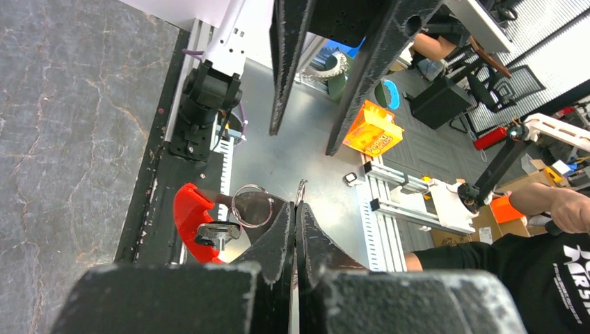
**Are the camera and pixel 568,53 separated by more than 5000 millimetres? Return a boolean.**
false

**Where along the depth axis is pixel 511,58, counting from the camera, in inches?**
about 149 inches

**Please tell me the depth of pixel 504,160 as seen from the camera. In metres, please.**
about 0.75 metres

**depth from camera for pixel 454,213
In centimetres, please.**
about 86 centimetres

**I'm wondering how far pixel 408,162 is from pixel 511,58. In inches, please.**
about 100 inches

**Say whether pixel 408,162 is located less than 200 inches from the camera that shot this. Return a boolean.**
true

